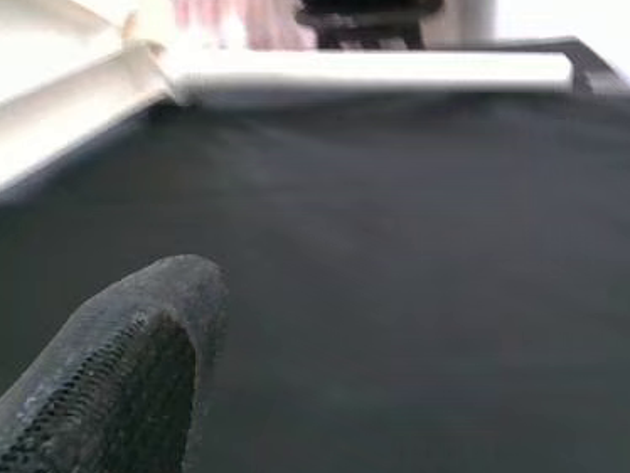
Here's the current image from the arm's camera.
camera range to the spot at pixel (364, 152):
555 mm
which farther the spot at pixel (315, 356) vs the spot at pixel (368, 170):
The spot at pixel (368, 170)
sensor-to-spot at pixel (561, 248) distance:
402 mm
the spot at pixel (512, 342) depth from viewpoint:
334 mm
